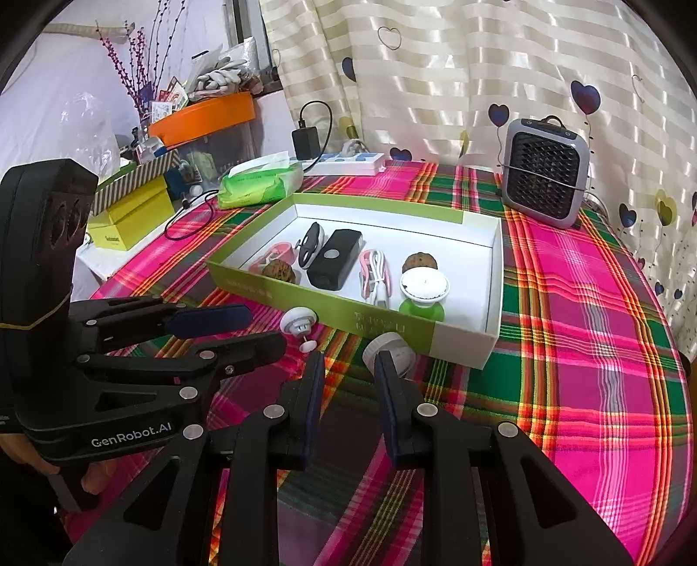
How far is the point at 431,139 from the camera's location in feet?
1.46

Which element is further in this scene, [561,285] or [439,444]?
[561,285]

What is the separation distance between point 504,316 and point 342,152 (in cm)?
42.7

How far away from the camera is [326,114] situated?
0.48 metres

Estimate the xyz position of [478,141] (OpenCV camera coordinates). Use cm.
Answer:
(24.5, -28.1, 40.0)

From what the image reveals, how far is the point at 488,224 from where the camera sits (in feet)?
0.74

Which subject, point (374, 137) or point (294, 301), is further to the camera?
point (374, 137)

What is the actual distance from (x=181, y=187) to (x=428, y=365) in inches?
27.31

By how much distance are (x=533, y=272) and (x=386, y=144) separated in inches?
16.30

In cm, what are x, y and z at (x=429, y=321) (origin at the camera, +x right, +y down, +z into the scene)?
(4.5, 1.7, 14.3)

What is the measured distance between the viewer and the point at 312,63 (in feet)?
1.29

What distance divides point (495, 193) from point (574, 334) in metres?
0.28

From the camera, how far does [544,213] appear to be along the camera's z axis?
0.874 feet

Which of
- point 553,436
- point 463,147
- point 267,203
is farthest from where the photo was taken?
point 463,147

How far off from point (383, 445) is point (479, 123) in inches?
19.81

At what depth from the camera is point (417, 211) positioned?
25.6 cm

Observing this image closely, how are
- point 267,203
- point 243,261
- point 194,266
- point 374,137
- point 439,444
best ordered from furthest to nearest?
point 374,137 > point 267,203 > point 194,266 > point 243,261 > point 439,444

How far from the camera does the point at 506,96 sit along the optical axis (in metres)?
0.31

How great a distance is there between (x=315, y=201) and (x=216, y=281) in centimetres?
14.9

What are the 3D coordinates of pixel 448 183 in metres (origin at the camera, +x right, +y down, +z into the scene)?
(0.167, -0.179, 0.396)

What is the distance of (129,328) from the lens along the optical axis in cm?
11.8

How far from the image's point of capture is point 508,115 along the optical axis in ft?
1.09

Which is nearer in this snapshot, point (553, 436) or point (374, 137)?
point (553, 436)
